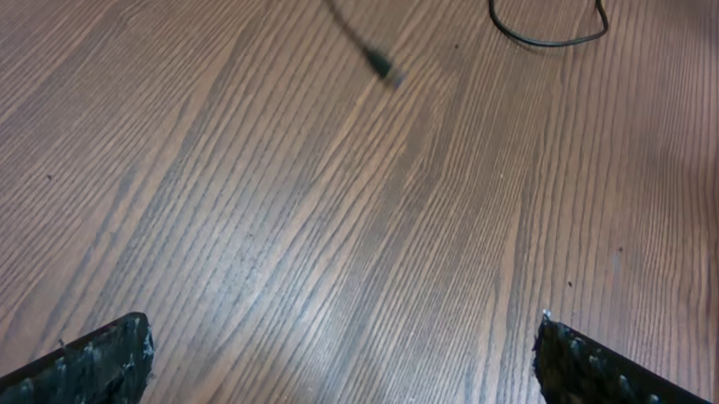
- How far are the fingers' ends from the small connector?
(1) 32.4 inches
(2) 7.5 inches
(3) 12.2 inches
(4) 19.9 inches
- 3
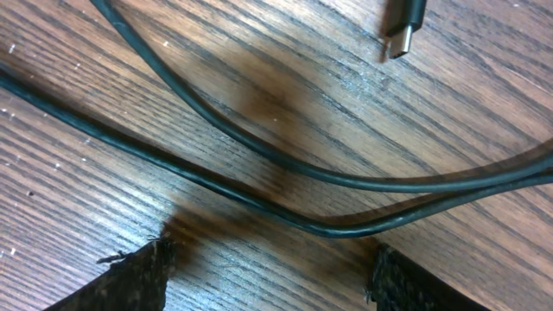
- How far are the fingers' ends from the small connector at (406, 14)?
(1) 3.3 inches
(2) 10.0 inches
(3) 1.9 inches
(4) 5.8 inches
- 1
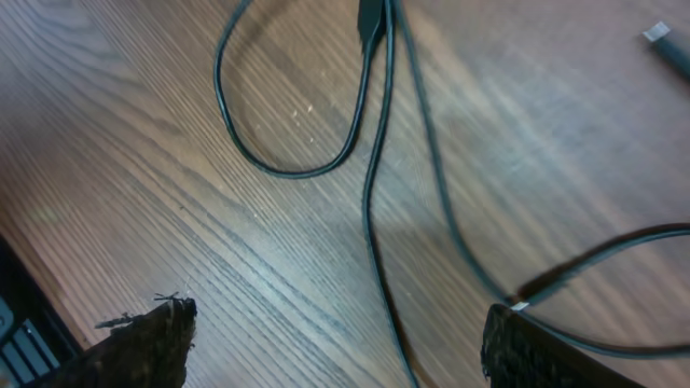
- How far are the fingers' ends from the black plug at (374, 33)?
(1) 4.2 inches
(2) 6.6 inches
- 2
